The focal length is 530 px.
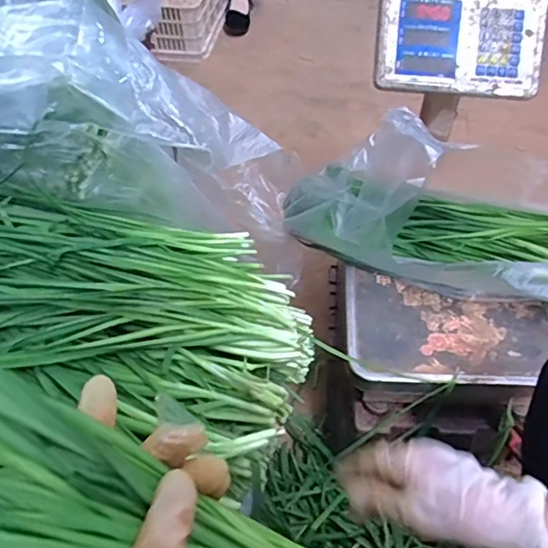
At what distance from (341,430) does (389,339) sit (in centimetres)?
18.9

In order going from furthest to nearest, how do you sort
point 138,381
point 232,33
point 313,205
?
point 232,33 → point 313,205 → point 138,381

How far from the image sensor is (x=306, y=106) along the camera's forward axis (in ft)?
5.26

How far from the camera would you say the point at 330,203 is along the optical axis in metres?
0.55

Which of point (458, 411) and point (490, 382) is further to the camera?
point (458, 411)

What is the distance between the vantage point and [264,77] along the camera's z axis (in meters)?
1.70

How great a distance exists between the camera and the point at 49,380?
471 mm

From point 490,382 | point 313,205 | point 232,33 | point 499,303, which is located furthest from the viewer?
point 232,33

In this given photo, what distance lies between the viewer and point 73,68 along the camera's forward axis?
0.55m

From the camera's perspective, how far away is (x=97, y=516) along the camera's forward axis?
0.874 ft

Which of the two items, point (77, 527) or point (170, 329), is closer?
point (77, 527)

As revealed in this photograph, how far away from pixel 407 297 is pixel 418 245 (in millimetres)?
78

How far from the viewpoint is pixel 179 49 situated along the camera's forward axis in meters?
1.73

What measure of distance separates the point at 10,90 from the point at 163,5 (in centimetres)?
125.8

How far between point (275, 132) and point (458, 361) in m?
0.99

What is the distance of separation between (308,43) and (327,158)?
0.64 metres

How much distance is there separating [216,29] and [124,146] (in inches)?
57.08

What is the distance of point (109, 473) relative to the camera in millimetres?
272

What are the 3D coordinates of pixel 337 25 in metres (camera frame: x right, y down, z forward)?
(0.241, -0.950, 1.934)

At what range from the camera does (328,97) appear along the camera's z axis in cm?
163.5

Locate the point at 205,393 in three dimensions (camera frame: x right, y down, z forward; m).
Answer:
(-0.058, 0.103, 0.475)

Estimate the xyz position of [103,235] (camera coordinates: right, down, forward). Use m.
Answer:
(-0.189, -0.044, 0.611)

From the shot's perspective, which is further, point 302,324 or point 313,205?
point 302,324
